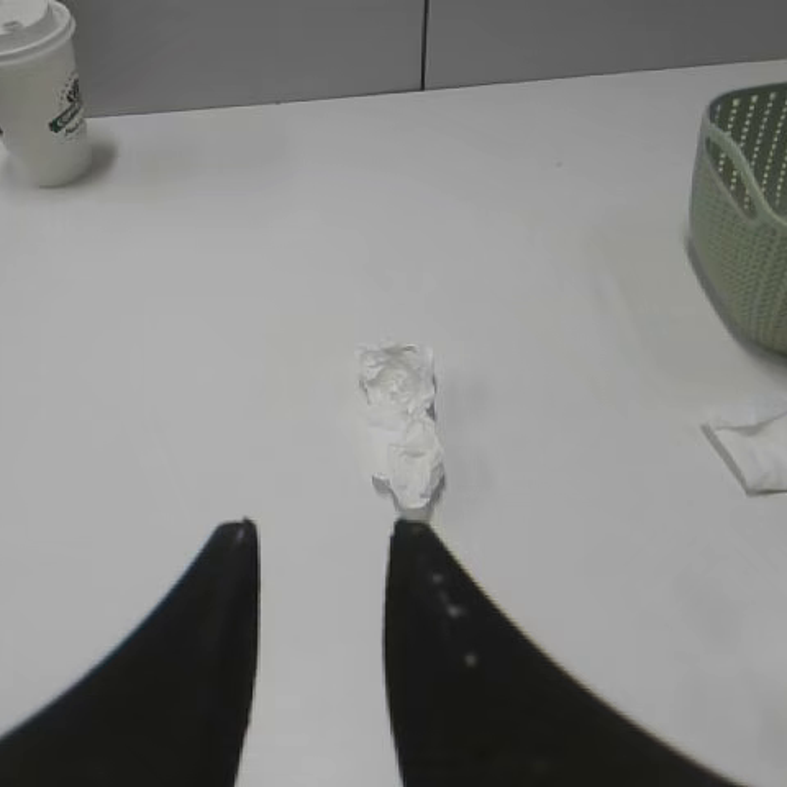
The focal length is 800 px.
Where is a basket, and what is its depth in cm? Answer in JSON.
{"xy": [769, 212], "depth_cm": 41.4}
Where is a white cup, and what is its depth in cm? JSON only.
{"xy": [12, 45], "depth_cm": 55.8}
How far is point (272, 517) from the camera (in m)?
0.416
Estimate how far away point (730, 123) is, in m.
0.480
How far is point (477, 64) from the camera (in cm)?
69.3
